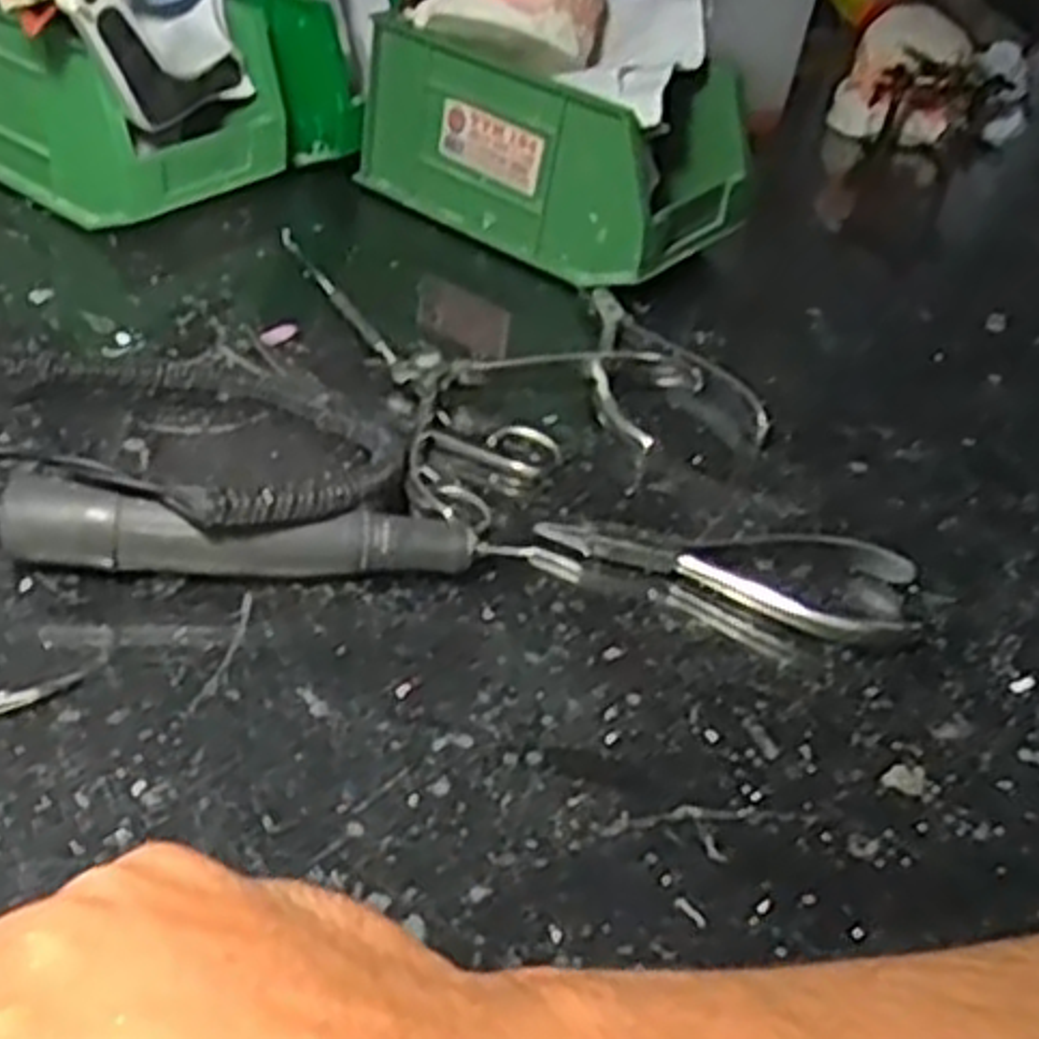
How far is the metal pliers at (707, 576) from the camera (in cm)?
44.6
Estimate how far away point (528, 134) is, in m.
0.585
